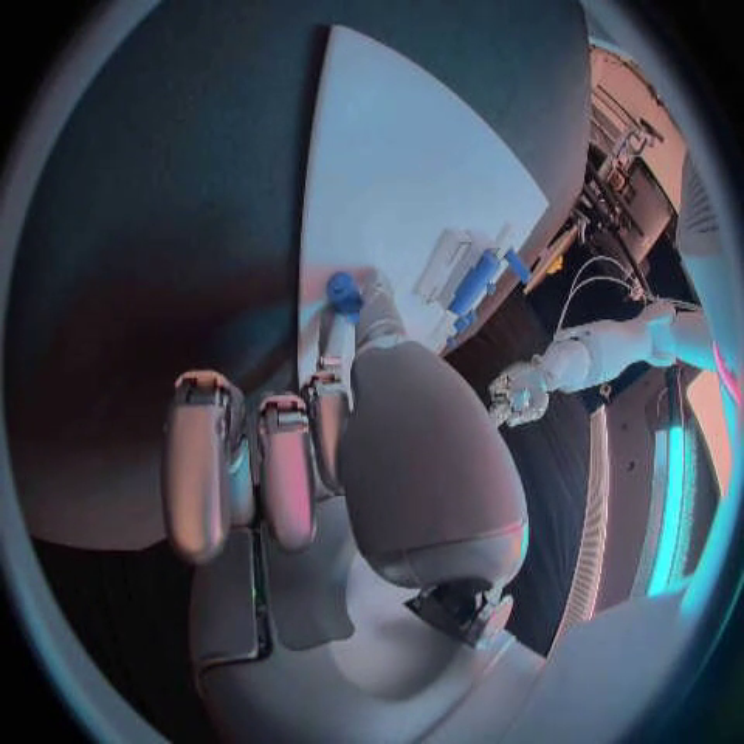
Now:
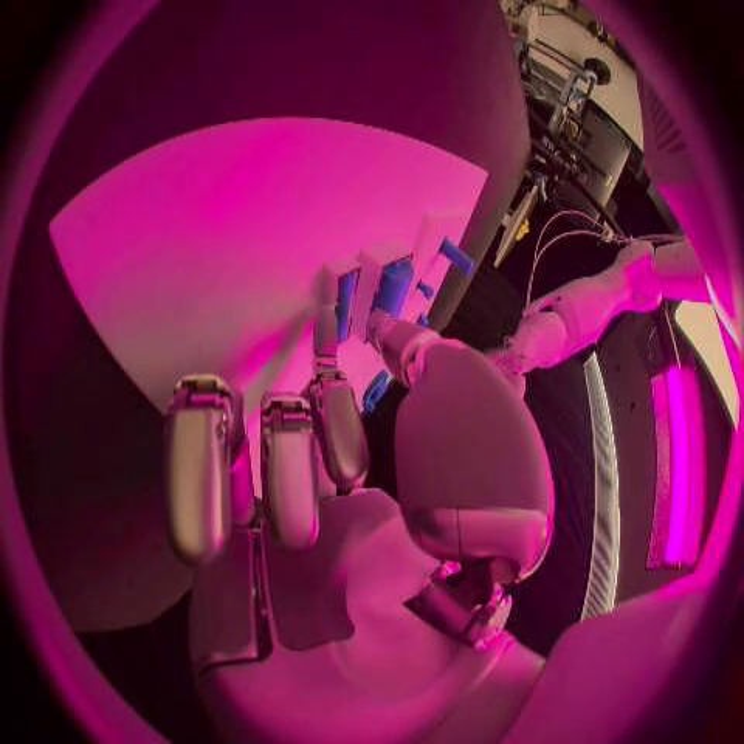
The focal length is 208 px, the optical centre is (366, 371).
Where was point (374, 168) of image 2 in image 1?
[496, 171]
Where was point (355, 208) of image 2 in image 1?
[478, 194]
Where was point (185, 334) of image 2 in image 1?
[357, 219]
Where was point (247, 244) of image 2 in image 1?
[424, 178]
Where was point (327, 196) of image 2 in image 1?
[470, 176]
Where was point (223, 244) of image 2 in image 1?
[415, 167]
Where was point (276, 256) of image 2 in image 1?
[432, 201]
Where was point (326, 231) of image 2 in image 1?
[459, 201]
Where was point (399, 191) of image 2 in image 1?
[500, 195]
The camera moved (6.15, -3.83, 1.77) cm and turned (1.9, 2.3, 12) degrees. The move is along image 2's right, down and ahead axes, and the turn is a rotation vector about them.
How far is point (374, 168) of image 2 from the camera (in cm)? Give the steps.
Same point in image 1: (496, 171)
Lens distortion: too large to triangulate
Depth by eye: about 10.0 cm
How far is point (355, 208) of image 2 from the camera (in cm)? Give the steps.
Same point in image 1: (478, 194)
Lens distortion: too large to triangulate
Depth by eye: about 11.0 cm
